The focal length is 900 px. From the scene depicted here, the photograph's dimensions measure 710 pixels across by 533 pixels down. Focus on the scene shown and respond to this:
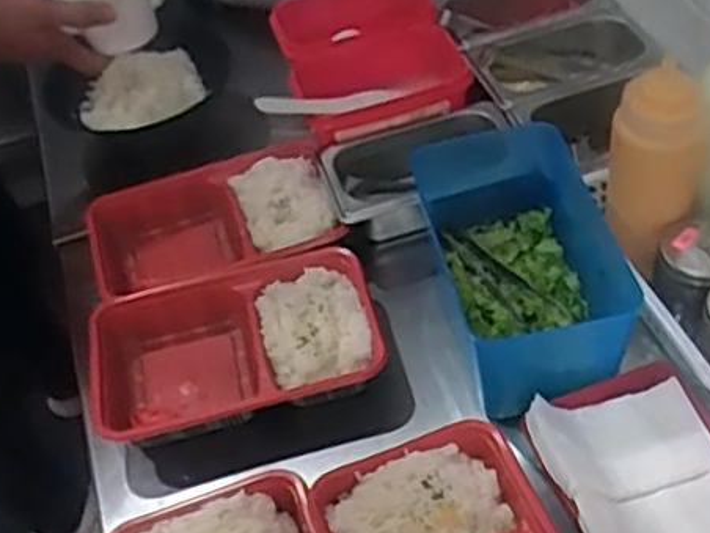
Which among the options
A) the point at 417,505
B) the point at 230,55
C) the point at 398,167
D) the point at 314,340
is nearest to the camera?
the point at 417,505

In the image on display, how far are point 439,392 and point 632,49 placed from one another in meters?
0.423

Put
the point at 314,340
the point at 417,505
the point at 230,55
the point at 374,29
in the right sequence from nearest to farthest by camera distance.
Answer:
the point at 417,505, the point at 314,340, the point at 374,29, the point at 230,55

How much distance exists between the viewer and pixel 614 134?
2.200 ft

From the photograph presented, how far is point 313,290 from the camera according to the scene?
28.34 inches

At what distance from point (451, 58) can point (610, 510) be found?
0.452m

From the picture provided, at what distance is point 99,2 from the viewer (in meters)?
0.806

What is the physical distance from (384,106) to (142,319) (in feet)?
0.935

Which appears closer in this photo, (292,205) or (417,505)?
(417,505)

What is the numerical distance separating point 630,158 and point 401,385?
0.244 metres

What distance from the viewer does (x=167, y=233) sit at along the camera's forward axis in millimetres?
861

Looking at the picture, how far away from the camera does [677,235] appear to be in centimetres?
66.8

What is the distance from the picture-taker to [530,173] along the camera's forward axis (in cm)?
76.2

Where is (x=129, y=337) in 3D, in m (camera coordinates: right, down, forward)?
(-0.181, 0.058, 0.743)

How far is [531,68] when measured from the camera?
91.2 cm

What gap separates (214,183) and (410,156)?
188 mm

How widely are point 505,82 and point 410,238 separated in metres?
0.218

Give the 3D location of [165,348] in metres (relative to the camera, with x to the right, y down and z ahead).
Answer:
(-0.157, 0.069, 0.763)

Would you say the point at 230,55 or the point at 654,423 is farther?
the point at 230,55

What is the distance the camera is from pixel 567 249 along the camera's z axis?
754 millimetres

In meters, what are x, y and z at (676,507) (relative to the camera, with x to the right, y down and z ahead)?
(0.216, 0.162, 0.584)

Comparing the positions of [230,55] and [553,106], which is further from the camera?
[230,55]

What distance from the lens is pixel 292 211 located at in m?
0.807
